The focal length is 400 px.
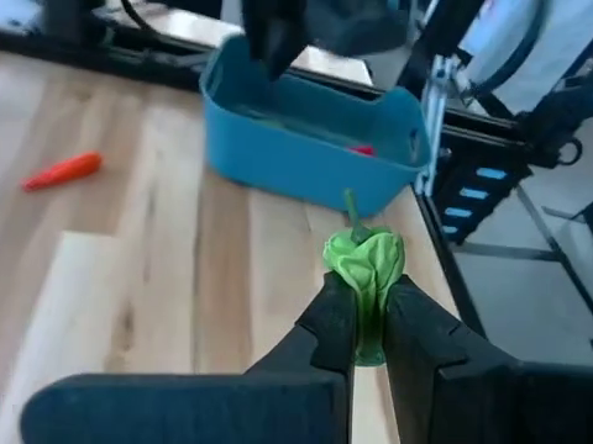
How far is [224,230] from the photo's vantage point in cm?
33.6

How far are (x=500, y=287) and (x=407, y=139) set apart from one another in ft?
4.870

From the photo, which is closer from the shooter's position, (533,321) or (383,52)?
(383,52)

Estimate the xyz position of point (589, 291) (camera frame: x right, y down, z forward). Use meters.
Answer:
(1.408, 0.335, 1.788)

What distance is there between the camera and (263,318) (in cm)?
29.3

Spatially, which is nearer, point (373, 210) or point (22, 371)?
point (22, 371)

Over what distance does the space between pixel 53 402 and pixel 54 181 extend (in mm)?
326

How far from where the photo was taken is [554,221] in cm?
211.0

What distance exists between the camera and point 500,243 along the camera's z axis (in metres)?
1.841

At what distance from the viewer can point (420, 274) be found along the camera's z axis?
36.3 cm

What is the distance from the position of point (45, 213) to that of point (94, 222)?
0.106 feet

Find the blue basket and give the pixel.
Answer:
(303, 136)

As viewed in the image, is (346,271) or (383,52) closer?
(346,271)

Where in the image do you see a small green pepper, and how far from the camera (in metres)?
[365, 258], 0.100 metres

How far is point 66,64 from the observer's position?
1.358 feet

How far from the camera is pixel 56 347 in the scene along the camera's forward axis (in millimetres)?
245

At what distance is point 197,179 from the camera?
36.4cm

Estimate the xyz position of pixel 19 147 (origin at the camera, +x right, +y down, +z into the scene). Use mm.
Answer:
(-217, -59, 333)

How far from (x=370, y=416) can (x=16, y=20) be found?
467mm
